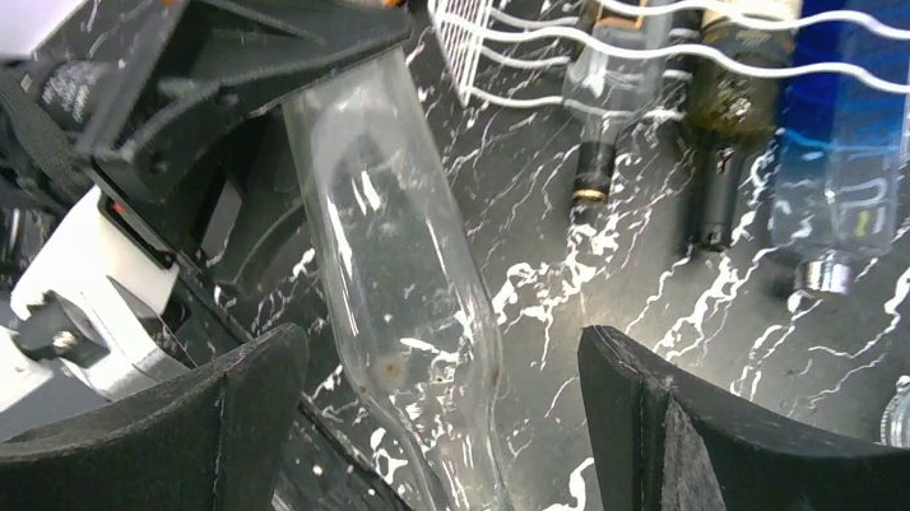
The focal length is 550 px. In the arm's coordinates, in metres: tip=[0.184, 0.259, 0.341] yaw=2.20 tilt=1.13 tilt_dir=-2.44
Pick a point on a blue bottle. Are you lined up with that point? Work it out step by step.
Blue bottle: pixel (841, 140)
Where the gripper would land if lowered straight down: (467, 351)
Offset right in the image ≈ 0.242 m
Offset up in the image ≈ 0.166 m
Image right, in the arm's axes = (cos(yaw), sin(yaw)) = (cos(2.20), sin(2.20)) = (-0.589, 0.808)
Image up, in the arm's axes = (-sin(yaw), cos(yaw)) = (-0.808, -0.589)
Move = offset right × image right + offset up × image up = 0.242 × (-0.589, 0.808) + 0.166 × (-0.808, -0.589) = (-0.277, 0.098) m
New position = tip + move = (0.184, 0.259) + (-0.277, 0.098) = (-0.093, 0.357) m
Length of the move = √((-0.277)² + 0.098²) = 0.294 m
Lined up (within 0.02 m)? 0.294 ≥ 0.02, so no
